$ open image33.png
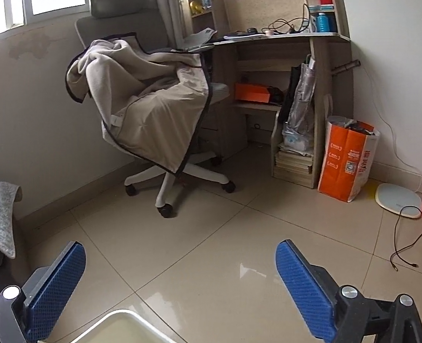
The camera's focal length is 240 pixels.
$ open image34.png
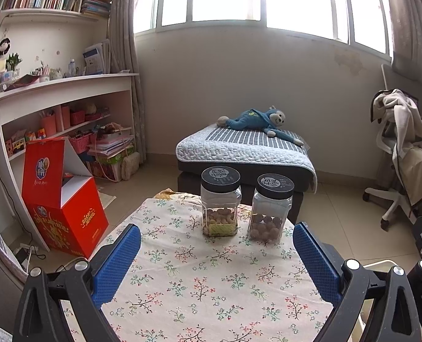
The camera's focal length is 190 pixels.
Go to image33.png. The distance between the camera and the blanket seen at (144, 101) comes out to 77.6 centimetres.
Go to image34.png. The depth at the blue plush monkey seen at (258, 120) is 94.7 centimetres.
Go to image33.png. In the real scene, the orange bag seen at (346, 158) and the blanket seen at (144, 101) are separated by 82.7 centimetres, point to point.
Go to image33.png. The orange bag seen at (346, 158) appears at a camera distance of 87.0 centimetres.
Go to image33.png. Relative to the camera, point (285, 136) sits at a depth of 109.6 centimetres.
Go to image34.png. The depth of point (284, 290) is 32.1 centimetres.
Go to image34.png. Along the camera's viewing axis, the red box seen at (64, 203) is 53.3 centimetres out.
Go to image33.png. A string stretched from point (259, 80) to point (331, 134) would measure 64.8 centimetres.
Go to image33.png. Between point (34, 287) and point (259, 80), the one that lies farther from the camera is point (259, 80).
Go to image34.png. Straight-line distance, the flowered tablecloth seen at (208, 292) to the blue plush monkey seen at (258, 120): 84.0 centimetres.
